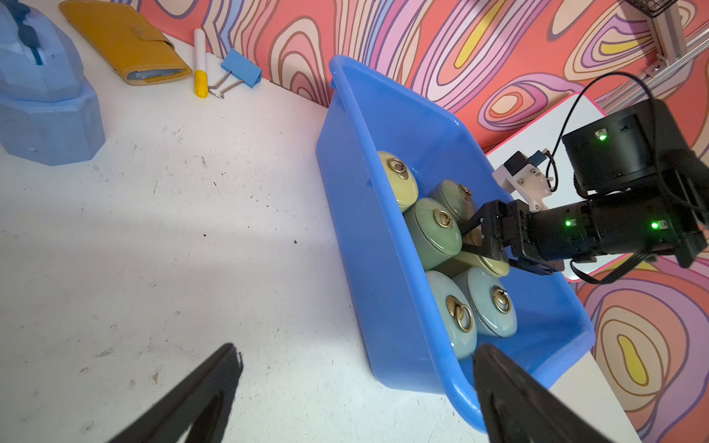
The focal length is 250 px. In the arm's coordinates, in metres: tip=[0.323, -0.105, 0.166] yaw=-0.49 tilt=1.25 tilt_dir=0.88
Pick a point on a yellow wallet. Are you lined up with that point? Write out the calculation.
Yellow wallet: at (134, 47)
Going straight down, the gripper lands at: (252, 405)
Offset right in the picture ≈ -0.224 m
Offset up in the picture ≈ 0.302 m
Picture right, in the arm's axes = (cos(yaw), sin(yaw)) = (cos(-0.49), sin(-0.49)) = (0.882, -0.471)
Picture up, in the arm's axes = (-sin(yaw), cos(yaw)) = (0.471, 0.882)
Move = offset right · picture right + offset up · picture up = -0.224 · (0.882, -0.471) + 0.302 · (0.471, 0.882) = (-0.055, 0.372) m
New position = tip + move = (0.323, -0.105) + (-0.055, 0.372) = (0.268, 0.267) m
Distance to move = √((-0.055)² + 0.372²) = 0.376 m
Lined up (within 0.02 m)? 0.376 ≥ 0.02, so no
